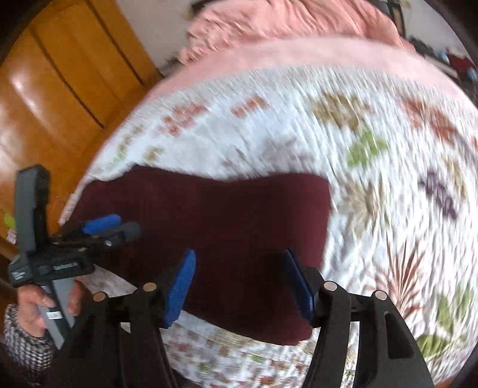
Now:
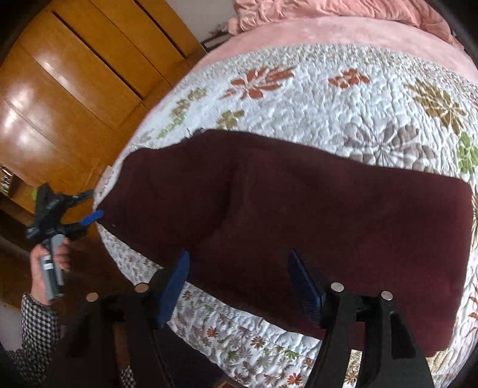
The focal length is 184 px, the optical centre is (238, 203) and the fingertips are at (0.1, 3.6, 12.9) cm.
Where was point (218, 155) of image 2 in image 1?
[137, 185]
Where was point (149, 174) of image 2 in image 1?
[97, 201]
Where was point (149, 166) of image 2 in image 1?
[97, 195]
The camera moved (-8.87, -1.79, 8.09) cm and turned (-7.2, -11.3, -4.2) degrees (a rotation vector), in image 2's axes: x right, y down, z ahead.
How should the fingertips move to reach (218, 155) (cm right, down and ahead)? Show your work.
Same point in image 1: (137, 185)
Lens distortion: too large to triangulate
Depth: about 22.6 cm
Right of the camera: about -2.5 cm
Down from the camera: about -6.1 cm
From the fingertips = (right, down, depth) - fingertips = (-2.5, -6.1, 22.6) - (0.1, 3.6, 12.9) = (-2.6, -9.7, 9.7) cm
Between the fingers? no
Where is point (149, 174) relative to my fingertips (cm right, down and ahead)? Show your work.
Same point in image 1: (97, 201)
Lens distortion: too large to triangulate
Depth: about 28.7 cm
Right of the camera: about -15.4 cm
Down from the camera: about -5.1 cm
From the fingertips = (right, down, depth) - fingertips = (-15.4, -5.1, 28.7) - (0.1, 3.6, 12.9) = (-15.5, -8.7, 15.8) cm
Between the fingers? no
